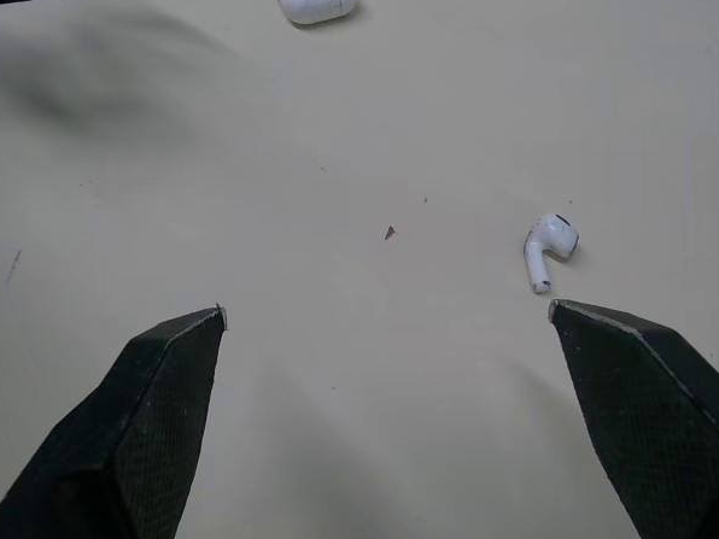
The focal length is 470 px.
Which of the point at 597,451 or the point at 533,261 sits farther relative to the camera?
the point at 533,261

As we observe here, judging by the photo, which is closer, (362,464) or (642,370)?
(642,370)

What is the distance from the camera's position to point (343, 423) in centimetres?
13.5

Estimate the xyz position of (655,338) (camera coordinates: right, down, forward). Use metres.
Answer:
(0.047, 0.011, 0.074)

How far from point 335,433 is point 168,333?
0.225 feet

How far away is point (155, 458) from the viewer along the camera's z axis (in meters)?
0.07

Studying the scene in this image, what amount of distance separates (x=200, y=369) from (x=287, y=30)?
275 mm

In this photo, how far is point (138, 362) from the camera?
0.232 feet

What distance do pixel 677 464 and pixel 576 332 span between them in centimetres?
3.2

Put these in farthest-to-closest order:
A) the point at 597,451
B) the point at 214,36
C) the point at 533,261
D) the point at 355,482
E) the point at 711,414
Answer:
the point at 214,36
the point at 533,261
the point at 355,482
the point at 597,451
the point at 711,414

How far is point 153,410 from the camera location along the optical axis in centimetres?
6.7

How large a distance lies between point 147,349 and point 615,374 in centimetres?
7.8

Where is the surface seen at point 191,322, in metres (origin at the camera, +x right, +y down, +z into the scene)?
(-0.031, 0.010, 0.087)

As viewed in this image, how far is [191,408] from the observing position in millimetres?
81

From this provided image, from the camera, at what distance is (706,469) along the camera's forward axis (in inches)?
2.38

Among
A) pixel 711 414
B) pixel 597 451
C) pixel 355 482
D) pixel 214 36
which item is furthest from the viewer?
pixel 214 36

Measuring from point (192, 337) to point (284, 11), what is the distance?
0.29 metres

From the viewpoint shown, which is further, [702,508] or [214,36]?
[214,36]

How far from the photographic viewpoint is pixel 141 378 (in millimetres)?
67

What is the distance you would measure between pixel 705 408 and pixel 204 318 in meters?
0.08

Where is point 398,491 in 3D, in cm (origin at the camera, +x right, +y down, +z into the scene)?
(1.0, 5.7, 12.1)

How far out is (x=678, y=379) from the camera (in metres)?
0.07

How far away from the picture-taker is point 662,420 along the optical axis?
69 millimetres
